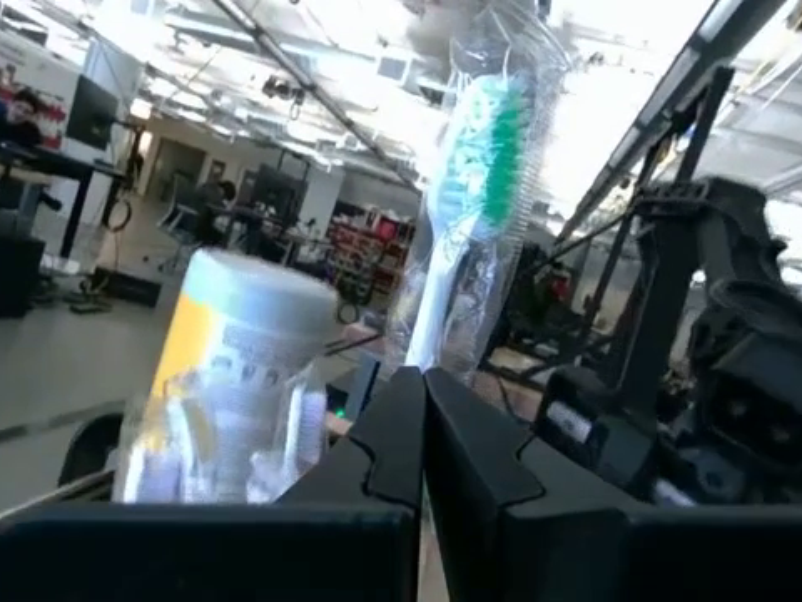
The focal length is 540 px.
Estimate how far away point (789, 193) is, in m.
4.169
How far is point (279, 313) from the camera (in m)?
0.346
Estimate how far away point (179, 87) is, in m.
4.531
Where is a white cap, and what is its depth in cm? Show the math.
Location: (268, 295)
Opposite edges: (187, 272), (335, 316)
Apparent span = sqrt((335 - 187)^2 + (316 - 272)^2) = 154 px
True span: about 10.2 cm
Distance from the camera = focal length * true span / apparent span = 540 * 10.2 / 154 = 35.8 cm
